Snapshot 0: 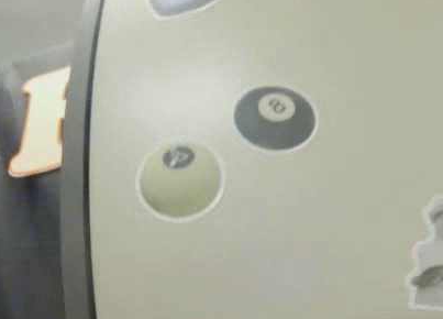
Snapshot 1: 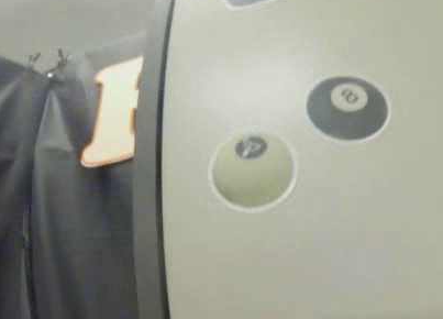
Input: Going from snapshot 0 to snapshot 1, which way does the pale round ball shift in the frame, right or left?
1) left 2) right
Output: 2
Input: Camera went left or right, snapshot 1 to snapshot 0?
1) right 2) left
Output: 1
